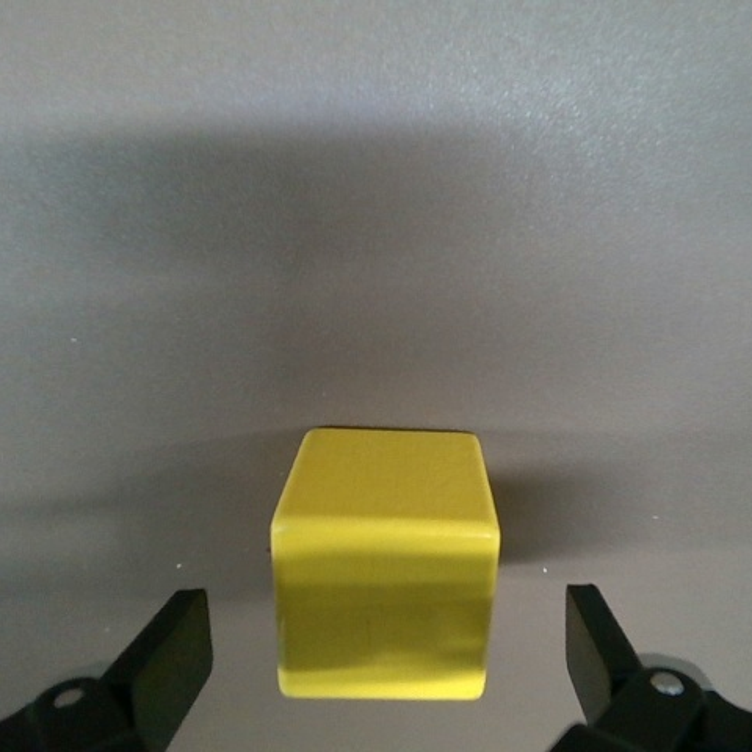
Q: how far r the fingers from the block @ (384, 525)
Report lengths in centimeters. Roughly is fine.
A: Something like 5 centimeters.
